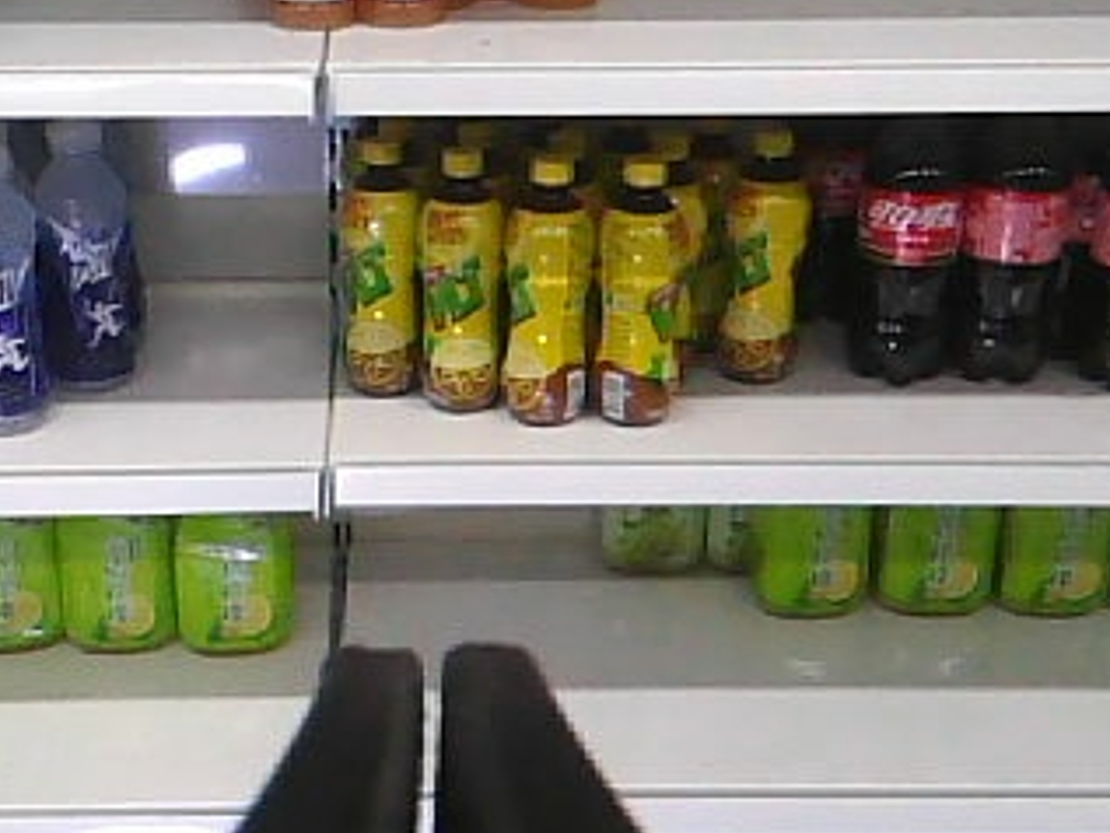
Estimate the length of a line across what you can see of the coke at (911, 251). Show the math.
True size: about 6.2 cm
Endpoints: (859, 246), (953, 255)
Size in the image = sqrt((953 - 859)^2 + (255 - 246)^2) = 94 px
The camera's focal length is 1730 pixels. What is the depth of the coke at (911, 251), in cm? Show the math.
Distance from the camera = focal length * true size / size in the image = 1730 * 6.2 / 94 = 114.1 cm
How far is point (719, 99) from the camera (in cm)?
99.1
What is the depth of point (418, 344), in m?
1.371
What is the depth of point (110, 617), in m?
1.486
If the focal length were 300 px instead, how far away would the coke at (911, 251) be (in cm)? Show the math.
Distance from the camera = focal length * true size / size in the image = 300 * 6.2 / 94 = 19.8 cm
